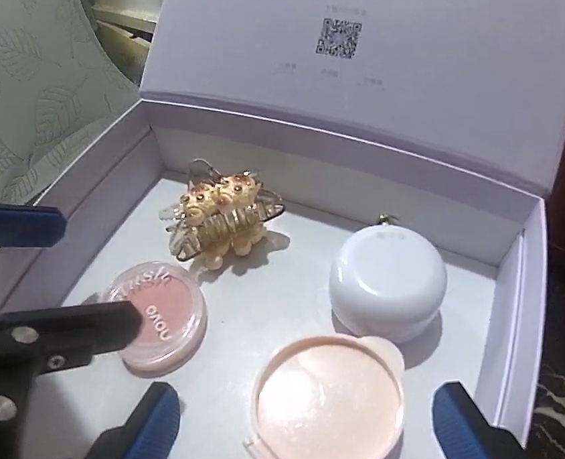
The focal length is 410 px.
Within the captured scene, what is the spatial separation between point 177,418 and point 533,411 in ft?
0.508

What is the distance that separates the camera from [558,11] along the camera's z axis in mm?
137

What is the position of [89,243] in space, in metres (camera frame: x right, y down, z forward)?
(-0.110, 0.006, 0.216)

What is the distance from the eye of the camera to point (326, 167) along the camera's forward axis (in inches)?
8.00

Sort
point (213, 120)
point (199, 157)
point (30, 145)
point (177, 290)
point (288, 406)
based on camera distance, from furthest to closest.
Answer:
point (30, 145) → point (199, 157) → point (213, 120) → point (177, 290) → point (288, 406)

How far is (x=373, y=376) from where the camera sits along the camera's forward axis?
0.147 meters

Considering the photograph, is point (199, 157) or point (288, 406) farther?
point (199, 157)

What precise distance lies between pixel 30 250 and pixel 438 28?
0.218 m

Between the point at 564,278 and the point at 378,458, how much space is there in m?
0.156

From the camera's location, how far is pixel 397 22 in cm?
16.7

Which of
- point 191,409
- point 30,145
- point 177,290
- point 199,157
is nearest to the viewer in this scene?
point 191,409

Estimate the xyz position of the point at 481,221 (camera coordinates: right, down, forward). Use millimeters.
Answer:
(94, -6, 180)

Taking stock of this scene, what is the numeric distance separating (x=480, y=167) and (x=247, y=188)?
10.4cm

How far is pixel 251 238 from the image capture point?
8.21 inches

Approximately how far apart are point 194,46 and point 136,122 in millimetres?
56

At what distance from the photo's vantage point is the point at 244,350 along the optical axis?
0.589 ft

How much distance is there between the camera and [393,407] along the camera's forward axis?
5.40 inches

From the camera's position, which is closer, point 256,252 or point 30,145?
point 256,252

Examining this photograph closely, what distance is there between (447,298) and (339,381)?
3.00 inches

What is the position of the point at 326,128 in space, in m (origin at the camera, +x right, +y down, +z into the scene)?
(0.020, -0.047, 0.189)

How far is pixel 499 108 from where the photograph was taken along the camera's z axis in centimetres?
15.6

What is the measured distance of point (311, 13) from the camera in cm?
18.1

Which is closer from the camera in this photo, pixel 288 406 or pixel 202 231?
pixel 288 406
